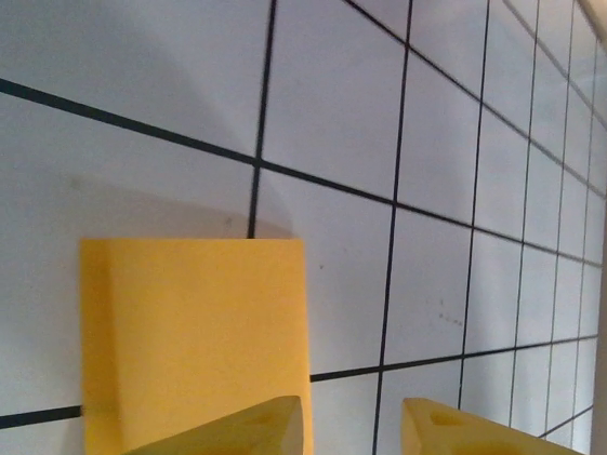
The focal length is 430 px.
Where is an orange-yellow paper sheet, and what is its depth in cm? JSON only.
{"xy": [196, 323], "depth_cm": 16.3}
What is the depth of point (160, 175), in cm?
15.9
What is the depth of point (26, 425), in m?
0.132
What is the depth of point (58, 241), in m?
0.136
